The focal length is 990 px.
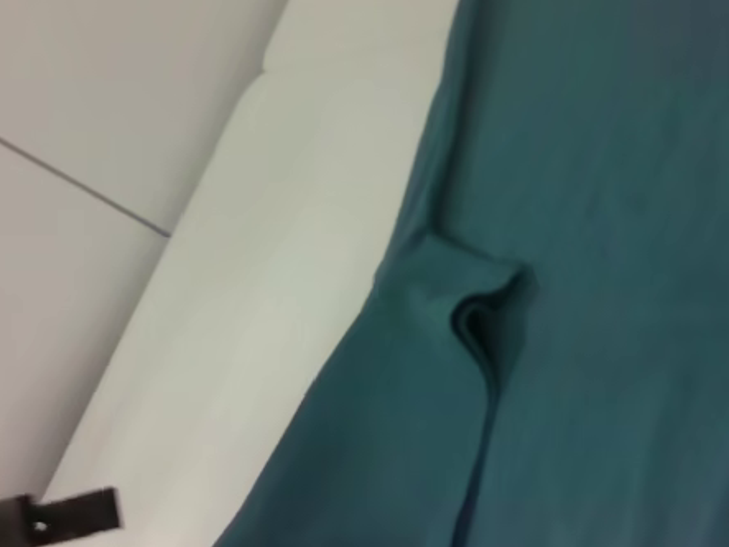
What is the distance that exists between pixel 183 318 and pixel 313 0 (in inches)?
11.00

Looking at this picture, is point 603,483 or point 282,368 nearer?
point 603,483

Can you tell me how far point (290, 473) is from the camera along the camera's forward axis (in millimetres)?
503

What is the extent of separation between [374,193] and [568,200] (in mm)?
162

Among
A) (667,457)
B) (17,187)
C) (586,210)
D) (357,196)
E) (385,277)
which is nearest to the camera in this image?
(667,457)

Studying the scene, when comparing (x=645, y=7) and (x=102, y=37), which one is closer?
(x=645, y=7)

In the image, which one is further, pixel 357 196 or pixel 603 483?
pixel 357 196

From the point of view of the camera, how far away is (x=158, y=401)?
0.69 metres

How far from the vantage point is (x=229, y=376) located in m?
0.63

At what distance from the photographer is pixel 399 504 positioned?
0.45 metres

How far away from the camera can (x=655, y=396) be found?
37.8 centimetres

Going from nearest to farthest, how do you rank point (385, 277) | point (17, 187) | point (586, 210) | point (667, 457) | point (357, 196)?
point (667, 457), point (586, 210), point (385, 277), point (357, 196), point (17, 187)

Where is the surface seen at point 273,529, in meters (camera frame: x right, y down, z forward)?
(-0.045, 0.127, 0.495)

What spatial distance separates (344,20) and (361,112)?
0.12 meters

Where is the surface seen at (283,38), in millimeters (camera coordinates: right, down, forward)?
(-66, -193, 816)

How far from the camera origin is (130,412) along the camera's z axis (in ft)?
2.36

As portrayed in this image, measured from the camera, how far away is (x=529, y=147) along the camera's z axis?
50.2 centimetres

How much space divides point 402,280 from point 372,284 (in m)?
0.03

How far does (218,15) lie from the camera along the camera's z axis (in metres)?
0.82

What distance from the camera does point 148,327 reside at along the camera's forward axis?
0.76 meters

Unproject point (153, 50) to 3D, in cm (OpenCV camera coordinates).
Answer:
(-17.0, -18.0, 80.0)

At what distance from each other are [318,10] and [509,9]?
25.3cm

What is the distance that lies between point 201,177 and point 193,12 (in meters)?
0.13
